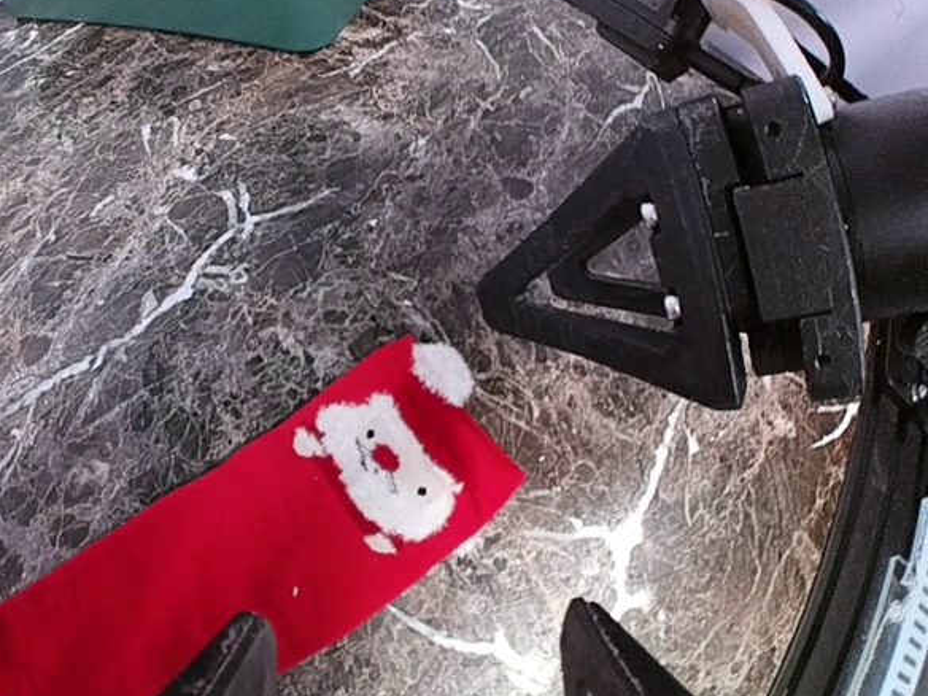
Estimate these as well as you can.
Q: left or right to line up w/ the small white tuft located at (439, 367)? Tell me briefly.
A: I'd say right.
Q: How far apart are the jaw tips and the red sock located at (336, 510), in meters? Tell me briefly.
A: Distance is 0.105 m.
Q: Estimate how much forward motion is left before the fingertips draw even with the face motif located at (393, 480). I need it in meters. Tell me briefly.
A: 0.098 m ahead.
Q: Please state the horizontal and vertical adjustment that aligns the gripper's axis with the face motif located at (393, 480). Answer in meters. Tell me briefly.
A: Go 0.007 m left and 0.040 m down.
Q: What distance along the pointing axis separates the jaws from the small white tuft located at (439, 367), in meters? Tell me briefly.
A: 0.124 m or so.
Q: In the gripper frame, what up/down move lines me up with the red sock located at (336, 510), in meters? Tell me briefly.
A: Shift 0.048 m down.
